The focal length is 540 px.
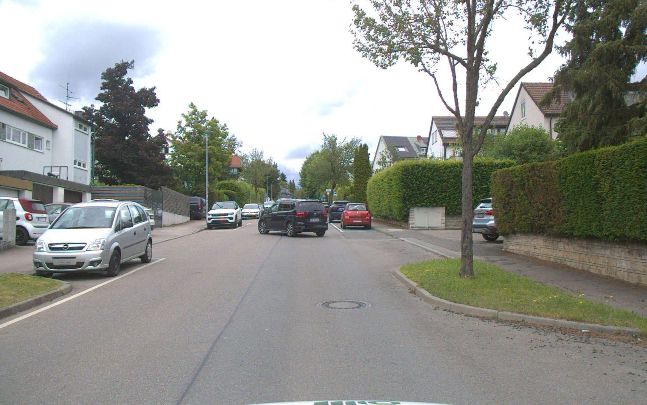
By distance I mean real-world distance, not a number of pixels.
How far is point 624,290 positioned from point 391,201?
79.9 ft

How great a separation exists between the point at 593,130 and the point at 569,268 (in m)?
4.42

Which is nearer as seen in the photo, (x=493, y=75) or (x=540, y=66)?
(x=540, y=66)

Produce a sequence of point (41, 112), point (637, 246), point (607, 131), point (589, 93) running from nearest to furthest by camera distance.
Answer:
point (637, 246)
point (589, 93)
point (607, 131)
point (41, 112)

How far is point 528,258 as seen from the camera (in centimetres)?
1396

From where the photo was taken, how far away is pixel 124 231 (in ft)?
41.4

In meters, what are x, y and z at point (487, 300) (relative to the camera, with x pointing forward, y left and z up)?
(7.76, -2.26, -1.38)

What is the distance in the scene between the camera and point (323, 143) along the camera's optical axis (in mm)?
63959

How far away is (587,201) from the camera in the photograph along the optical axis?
10.8 meters

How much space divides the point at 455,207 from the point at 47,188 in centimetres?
2137

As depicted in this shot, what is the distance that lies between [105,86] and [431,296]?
45.7 metres

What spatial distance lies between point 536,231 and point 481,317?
7159 millimetres

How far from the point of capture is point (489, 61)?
421 inches

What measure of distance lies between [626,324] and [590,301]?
1007 millimetres

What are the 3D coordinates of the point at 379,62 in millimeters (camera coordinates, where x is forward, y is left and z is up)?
(10380, -966, 2474)

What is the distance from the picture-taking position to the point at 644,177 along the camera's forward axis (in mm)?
8863

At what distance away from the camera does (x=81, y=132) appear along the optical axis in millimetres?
39224

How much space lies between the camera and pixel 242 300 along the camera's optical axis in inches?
344

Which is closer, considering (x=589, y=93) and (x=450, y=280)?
(x=450, y=280)

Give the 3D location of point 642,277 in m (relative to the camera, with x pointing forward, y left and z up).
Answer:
(9.73, -5.60, -1.32)

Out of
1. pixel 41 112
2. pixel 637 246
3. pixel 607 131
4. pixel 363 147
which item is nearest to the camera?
pixel 637 246

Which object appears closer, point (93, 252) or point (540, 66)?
point (540, 66)

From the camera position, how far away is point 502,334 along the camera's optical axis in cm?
635
